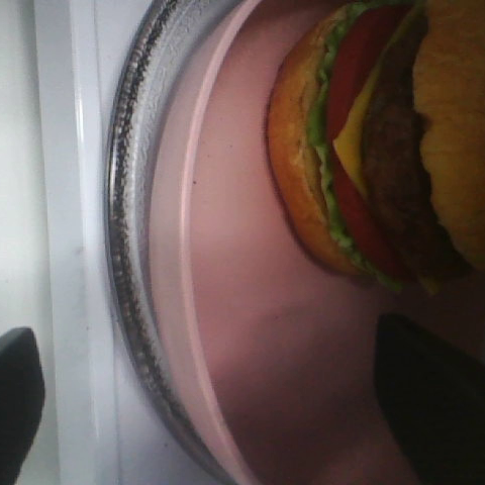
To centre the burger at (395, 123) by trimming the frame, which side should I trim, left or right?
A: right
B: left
B: left

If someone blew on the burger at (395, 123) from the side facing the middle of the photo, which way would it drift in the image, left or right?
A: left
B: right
B: right

